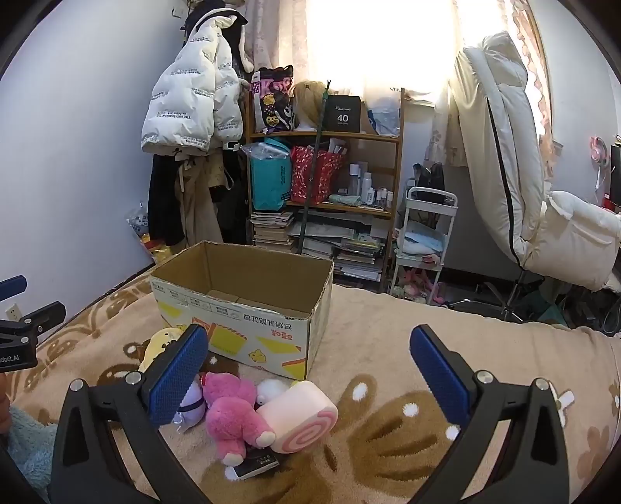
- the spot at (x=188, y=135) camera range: 71.6 cm
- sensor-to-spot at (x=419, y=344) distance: 9.3 cm
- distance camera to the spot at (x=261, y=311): 24.4 cm
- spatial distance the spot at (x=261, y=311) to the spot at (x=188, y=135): 79.3 cm
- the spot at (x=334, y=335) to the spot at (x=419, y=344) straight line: 28.9 cm
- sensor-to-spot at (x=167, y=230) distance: 102.5 cm
